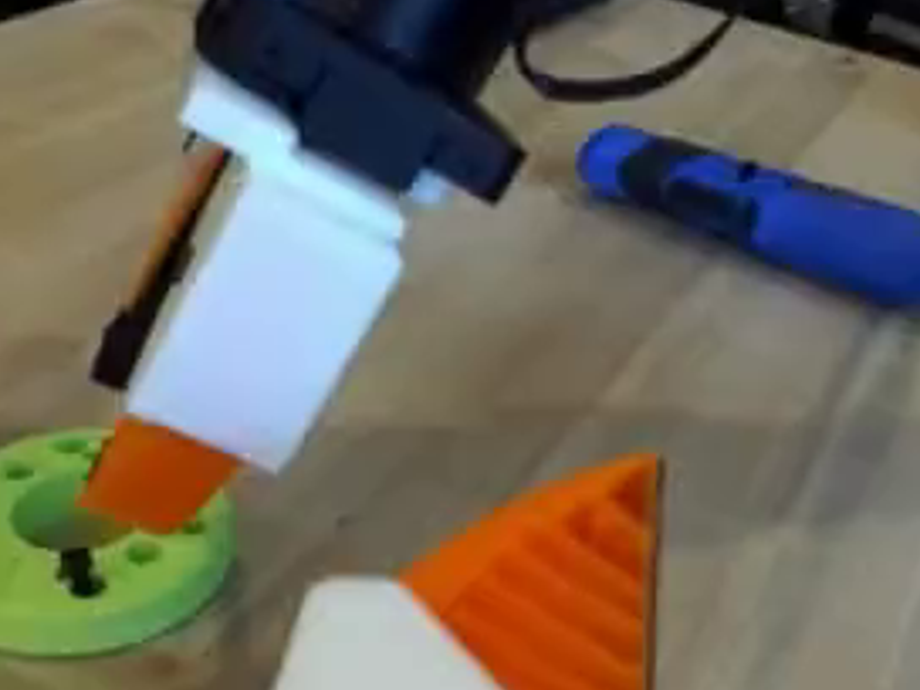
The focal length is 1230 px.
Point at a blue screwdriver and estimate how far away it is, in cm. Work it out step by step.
Position in the image: (867, 248)
Opposite edges: (774, 260), (802, 181)
Span in the image = sqrt((802 - 774)^2 + (260 - 181)^2) = 84 px
True span: about 4.1 cm
Depth = focal length * true span / span in the image = 1230 * 4.1 / 84 = 60.0 cm
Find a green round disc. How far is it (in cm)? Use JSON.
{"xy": [1, 522], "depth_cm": 36.7}
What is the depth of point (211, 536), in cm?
37.6
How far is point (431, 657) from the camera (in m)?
0.123
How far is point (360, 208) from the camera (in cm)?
26.2
